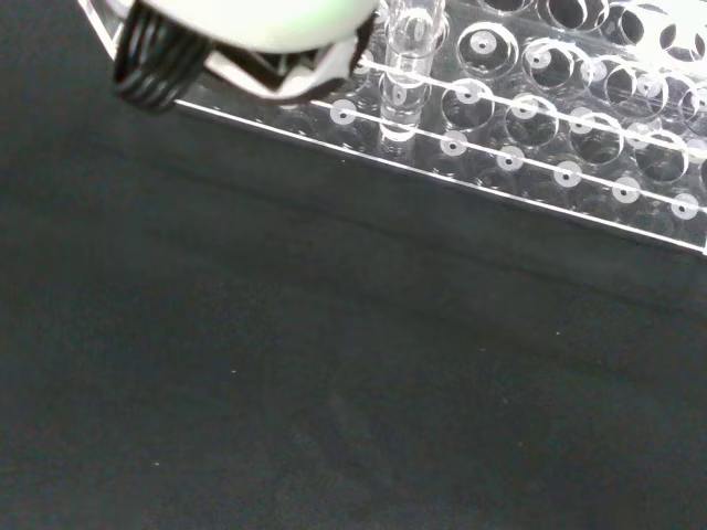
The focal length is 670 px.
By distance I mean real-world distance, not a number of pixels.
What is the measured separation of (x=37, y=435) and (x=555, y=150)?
0.221 metres

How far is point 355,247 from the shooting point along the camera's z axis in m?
0.268

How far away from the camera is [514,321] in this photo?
262mm

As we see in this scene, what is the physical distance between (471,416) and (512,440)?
1.7cm

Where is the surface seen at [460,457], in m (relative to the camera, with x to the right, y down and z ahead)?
(0.038, 0.070, 0.247)

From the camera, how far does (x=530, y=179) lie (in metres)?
0.278

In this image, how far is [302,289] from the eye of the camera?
263 millimetres

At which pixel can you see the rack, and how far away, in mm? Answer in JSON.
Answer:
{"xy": [529, 123], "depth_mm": 258}

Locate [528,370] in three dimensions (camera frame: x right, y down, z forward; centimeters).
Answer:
(6.5, 4.0, 25.7)

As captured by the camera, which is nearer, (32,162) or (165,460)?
(165,460)

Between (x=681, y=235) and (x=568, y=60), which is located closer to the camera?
(x=568, y=60)

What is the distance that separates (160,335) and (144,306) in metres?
0.013

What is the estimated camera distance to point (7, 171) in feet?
0.894

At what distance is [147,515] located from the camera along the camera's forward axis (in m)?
0.237

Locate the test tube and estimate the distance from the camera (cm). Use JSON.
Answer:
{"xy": [405, 66], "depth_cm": 23.4}

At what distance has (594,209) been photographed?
0.275 metres

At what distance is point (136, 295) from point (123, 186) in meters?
0.046

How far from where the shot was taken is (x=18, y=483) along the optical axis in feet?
0.783
